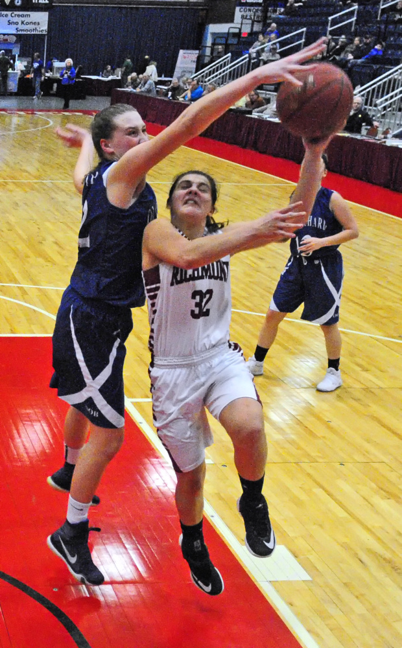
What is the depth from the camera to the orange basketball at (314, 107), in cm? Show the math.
Edges: (315, 63), (315, 141)
True span across the view ≈ 28.2 cm
Span in the image = 141 - 63 = 78 px
Focal length ≈ 800 px
Depth = focal length × true span / span in the image = 800 × 28.2 / 78 = 289.2 cm
